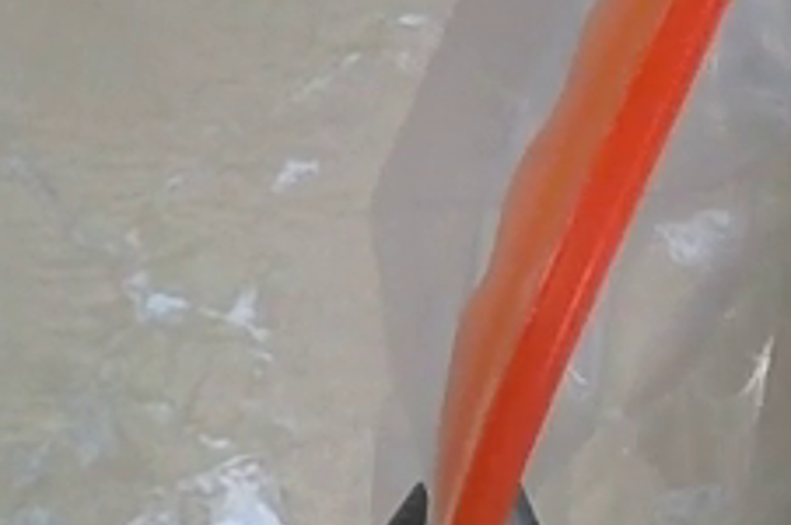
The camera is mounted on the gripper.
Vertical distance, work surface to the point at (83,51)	0.0cm.
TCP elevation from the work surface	18.7cm.
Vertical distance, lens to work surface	33.6cm.
